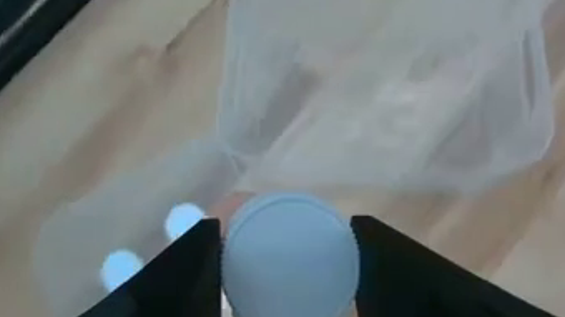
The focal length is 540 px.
(1) what is distance of the white-capped bottle at (286, 266) to the camera
Measure in metres. Round it.
Solution: approx. 0.10 metres
(2) Next, the distance between the white-capped bottle at (286, 266) and the spot at (22, 138). Measure in metres. Round it.
Solution: approx. 0.40 metres
(3) Tell me the distance from the viewpoint to the spot at (255, 70). Measure in metres. Round it.
Solution: approx. 0.43 metres
(4) Give the depth of the spot at (479, 58) relative to the camera. Measure in metres. Round it.
Solution: approx. 0.42 metres
(5) From the camera, how far is the spot at (524, 243)? Measure in metres. Round it.
Solution: approx. 0.37 metres
(6) the spot at (354, 238) vs the spot at (2, 118), which is further away
Solution: the spot at (2, 118)
